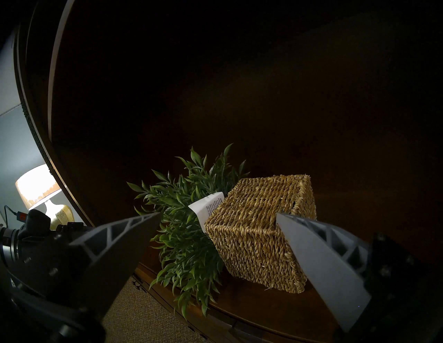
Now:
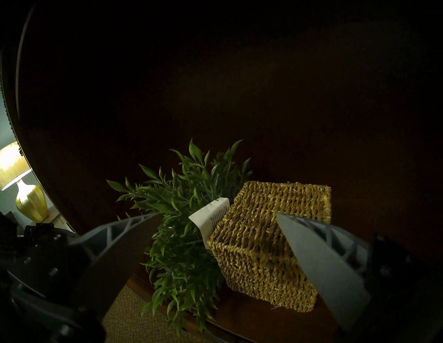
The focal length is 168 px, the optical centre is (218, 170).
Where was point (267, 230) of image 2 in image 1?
[249, 211]
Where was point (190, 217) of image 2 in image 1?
[189, 206]
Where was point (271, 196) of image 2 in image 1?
[257, 188]
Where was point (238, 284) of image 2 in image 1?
[235, 267]
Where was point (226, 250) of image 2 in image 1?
[216, 229]
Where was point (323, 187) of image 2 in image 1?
[302, 176]
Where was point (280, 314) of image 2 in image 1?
[273, 295]
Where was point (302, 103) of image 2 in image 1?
[285, 108]
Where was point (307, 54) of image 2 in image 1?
[282, 65]
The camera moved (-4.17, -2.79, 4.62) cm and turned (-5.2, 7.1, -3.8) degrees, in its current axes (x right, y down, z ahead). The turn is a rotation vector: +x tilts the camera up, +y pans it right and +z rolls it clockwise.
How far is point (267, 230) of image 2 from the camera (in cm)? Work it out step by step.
Match in image 1: (249, 211)
Lens distortion: small
Without the rotation = (249, 211) rotated by (5.2, -7.1, 3.8) degrees = (225, 196)
Shift in x = 225 - 267 = -42 px
Pixels from centre = 225 - 218 = 7 px
Depth = (focal length · move right - pixels from centre · move ahead) / shift = (168 · (-4.17) - 7 · 4.62) / (-42) = (-700.56 - 32.34) / (-42) = -732.9 / (-42) = 17.4 cm
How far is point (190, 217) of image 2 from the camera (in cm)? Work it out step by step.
Match in image 1: (189, 206)
Lens distortion: small
Without the rotation = (189, 206) rotated by (5.2, -7.1, 3.8) degrees = (166, 188)
Shift in y = 188 - 217 = -29 px
Pixels from centre = 188 - 170 = 18 px
Depth = (focal length · move down - pixels from centre · move ahead) / shift = (168 · (-2.79) - 18 · 4.62) / (-29) = (-468.72 - 83.16) / (-29) = -551.88 / (-29) = 19.0 cm
